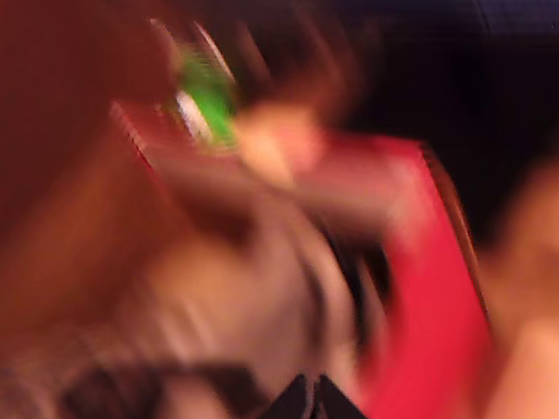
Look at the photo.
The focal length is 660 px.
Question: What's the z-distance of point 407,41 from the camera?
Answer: 0.351 m

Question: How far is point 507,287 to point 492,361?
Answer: 0.050 m

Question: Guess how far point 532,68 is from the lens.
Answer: 0.494 m

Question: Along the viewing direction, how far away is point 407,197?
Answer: 0.281 m

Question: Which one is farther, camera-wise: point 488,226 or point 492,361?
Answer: Point 488,226

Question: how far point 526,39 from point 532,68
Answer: 0.207 m

